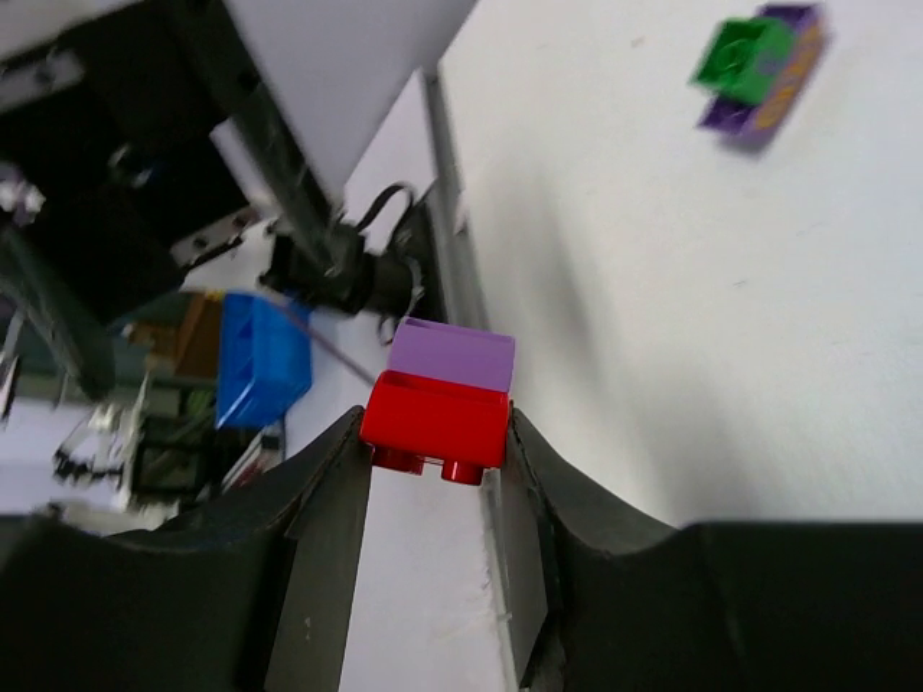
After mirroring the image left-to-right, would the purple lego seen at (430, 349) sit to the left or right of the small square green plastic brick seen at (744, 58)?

right

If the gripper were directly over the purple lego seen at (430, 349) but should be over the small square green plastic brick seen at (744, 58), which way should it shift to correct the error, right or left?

right

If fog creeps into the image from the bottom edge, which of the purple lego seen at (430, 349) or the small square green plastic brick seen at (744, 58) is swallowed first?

the purple lego

